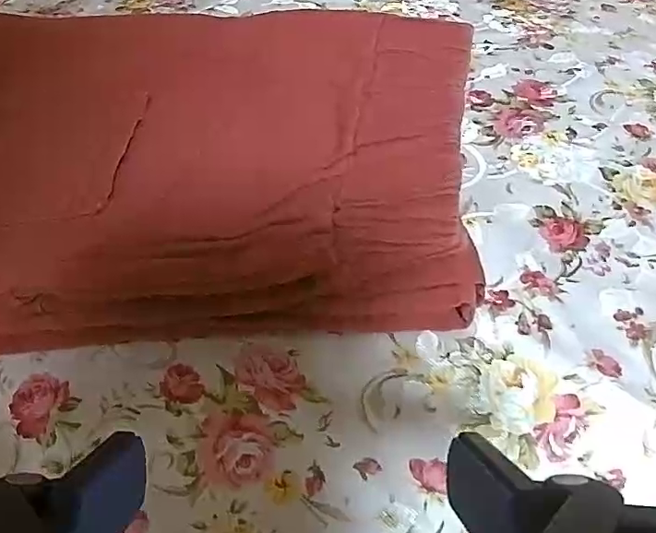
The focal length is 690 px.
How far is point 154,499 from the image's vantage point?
21.2 centimetres

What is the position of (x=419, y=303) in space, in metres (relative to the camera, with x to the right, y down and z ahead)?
(0.032, 0.013, 0.243)

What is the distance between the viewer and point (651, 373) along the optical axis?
229mm

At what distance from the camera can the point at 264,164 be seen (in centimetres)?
26.1

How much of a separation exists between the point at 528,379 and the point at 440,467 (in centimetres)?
4.5

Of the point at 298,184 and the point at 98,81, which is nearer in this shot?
the point at 298,184

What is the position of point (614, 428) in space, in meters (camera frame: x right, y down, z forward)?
(0.099, 0.055, 0.218)

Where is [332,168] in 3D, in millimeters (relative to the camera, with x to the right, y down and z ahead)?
(2, -37, 255)

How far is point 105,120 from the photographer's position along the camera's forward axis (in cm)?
29.0

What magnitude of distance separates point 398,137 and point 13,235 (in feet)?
0.51

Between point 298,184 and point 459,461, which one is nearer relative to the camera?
point 459,461

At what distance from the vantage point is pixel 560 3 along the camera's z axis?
42.8 cm

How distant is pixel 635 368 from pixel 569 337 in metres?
0.03

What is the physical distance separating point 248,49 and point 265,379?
16.4 cm

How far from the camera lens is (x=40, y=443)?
0.716ft

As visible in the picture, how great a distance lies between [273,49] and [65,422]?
0.627 feet

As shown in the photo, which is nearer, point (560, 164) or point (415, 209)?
point (415, 209)

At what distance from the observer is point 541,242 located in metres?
0.27

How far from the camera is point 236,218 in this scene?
0.24m

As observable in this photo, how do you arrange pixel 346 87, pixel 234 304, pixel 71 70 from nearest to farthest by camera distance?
pixel 234 304
pixel 346 87
pixel 71 70

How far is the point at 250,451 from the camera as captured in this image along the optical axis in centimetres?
21.9

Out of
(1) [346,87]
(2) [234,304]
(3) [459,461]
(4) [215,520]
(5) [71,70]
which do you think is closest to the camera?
(3) [459,461]

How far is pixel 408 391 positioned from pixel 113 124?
16.9cm
